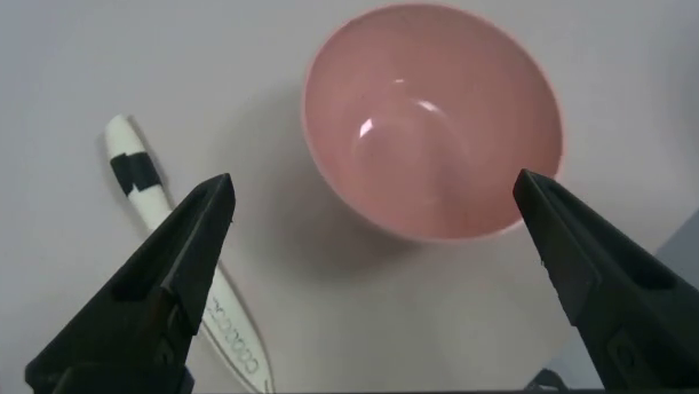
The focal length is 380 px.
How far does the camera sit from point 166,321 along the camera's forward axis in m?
0.08

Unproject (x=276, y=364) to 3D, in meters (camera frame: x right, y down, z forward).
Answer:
(-0.044, 0.102, 0.225)

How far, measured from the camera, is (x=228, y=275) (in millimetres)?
240

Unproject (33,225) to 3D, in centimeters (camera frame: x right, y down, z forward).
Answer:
(-20.2, 1.8, 23.8)

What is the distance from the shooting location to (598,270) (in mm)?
85

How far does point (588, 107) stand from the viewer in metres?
0.33

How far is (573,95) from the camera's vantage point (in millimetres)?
327

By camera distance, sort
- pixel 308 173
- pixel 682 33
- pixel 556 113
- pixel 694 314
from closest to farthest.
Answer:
1. pixel 694 314
2. pixel 556 113
3. pixel 308 173
4. pixel 682 33

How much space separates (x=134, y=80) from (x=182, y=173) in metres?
0.09

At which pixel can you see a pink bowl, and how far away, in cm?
(433, 119), 27.5 cm

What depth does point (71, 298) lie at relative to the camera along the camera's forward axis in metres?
0.23

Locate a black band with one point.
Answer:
(136, 172)

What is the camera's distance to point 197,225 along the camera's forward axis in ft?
0.32

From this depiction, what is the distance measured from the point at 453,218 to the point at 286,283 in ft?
0.38

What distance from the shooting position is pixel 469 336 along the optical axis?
245 millimetres

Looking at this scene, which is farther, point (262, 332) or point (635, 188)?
point (635, 188)

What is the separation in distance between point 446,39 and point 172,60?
206 millimetres

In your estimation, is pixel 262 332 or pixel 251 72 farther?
pixel 251 72

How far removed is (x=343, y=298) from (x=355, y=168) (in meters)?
0.09
